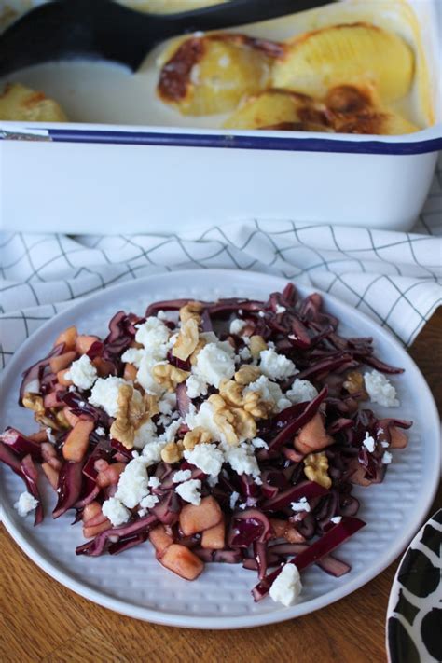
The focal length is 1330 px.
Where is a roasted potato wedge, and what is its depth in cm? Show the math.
Position in the image: (347, 61)
Edges: (274, 64), (412, 61)
Size in pixels = sqrt((412 - 274)**2 + (64 - 61)**2) = 138 px
Actual size ~ 8.9 cm
Depth = focal length * actual size / size in pixels = 1330 * 8.9 / 138 = 85.8 cm
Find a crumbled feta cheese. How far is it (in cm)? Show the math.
Position in the image: (133, 483)
Edges: (127, 505), (141, 456)
Size in pixels = sqrt((141 - 127)**2 + (505 - 456)**2) = 51 px
Actual size ~ 2.4 cm
Depth = focal length * actual size / size in pixels = 1330 * 2.4 / 51 = 62.6 cm
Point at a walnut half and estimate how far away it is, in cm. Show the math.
Position in the image: (131, 414)
Edges: (121, 443), (139, 392)
Size in pixels = sqrt((139 - 121)**2 + (443 - 392)**2) = 54 px
Actual size ~ 2.7 cm
Depth = focal length * actual size / size in pixels = 1330 * 2.7 / 54 = 66.5 cm
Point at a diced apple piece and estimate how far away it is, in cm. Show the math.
Position in the image: (182, 561)
Edges: (164, 551), (201, 573)
Size in pixels = sqrt((201 - 164)**2 + (573 - 551)**2) = 43 px
Actual size ~ 2.0 cm
Depth = focal length * actual size / size in pixels = 1330 * 2.0 / 43 = 61.9 cm
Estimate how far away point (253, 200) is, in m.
0.78
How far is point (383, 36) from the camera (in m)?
0.87
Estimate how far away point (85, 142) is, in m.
0.72
